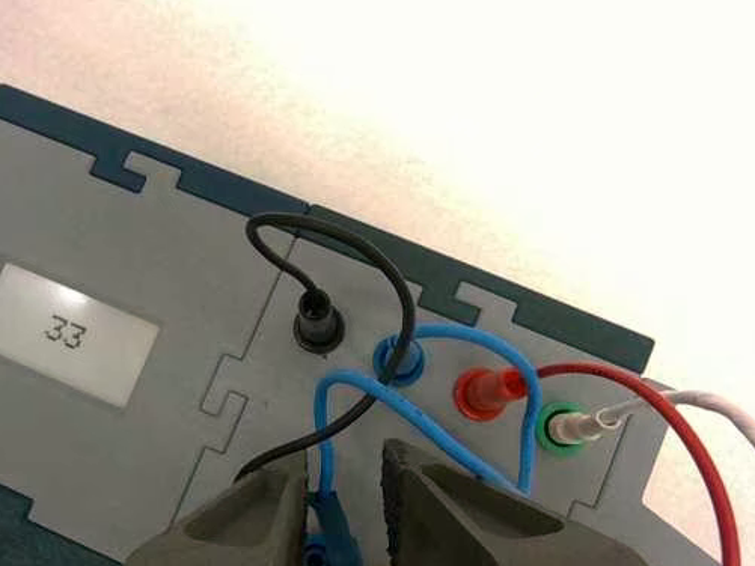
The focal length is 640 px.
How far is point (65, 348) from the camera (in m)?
0.18
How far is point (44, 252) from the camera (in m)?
0.18
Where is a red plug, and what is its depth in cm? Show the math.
Pixel: (489, 390)
Edges: (489, 369), (489, 420)
Size in pixels = 420 - 369 = 51 px
True size ≈ 1.4 cm
Depth = focal length · true size / size in pixels = 640 · 1.4 / 51 = 17.6 cm
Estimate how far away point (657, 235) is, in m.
0.26
